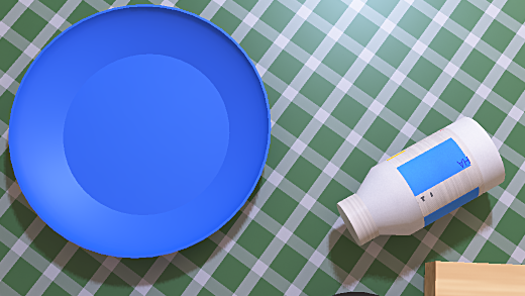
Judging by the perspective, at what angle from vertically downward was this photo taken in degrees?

12

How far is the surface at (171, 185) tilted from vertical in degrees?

90

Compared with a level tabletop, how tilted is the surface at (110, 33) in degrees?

31

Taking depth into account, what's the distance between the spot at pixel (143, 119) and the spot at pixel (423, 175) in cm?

19

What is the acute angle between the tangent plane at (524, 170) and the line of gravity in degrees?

90

